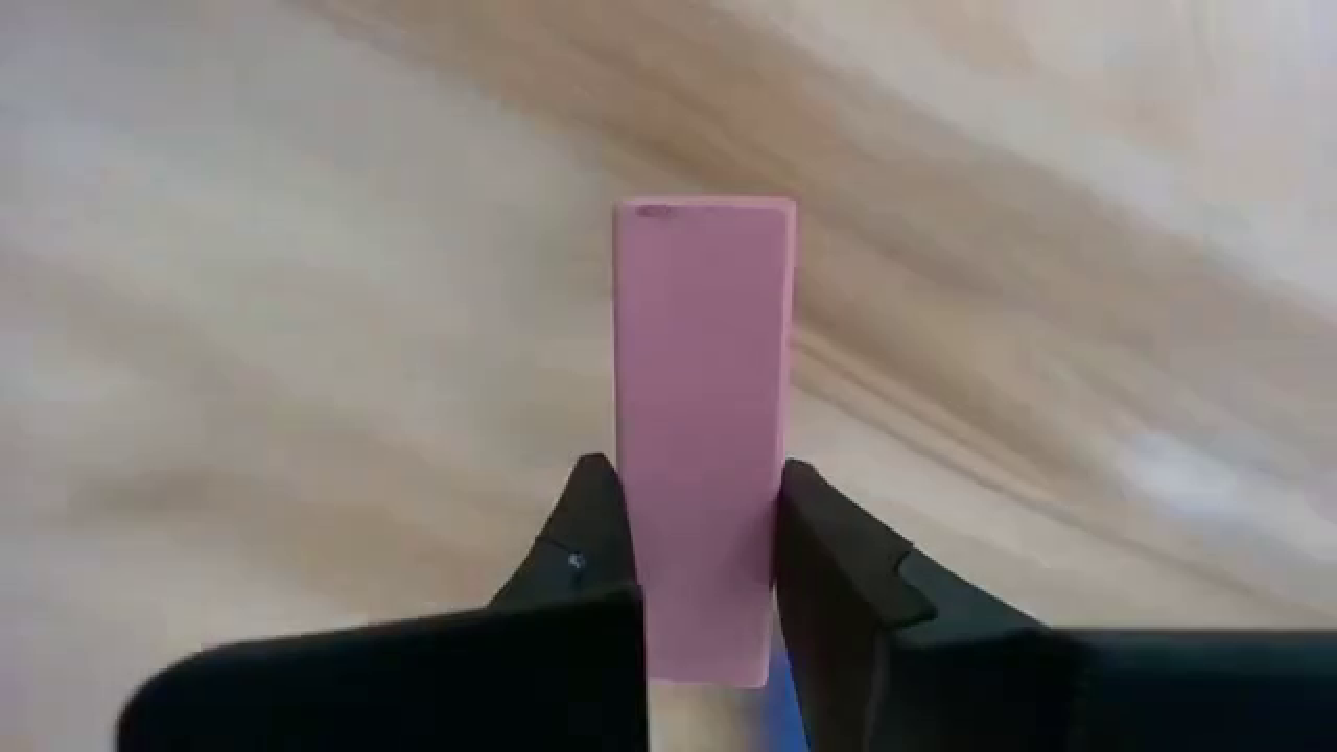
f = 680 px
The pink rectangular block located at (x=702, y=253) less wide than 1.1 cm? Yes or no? No
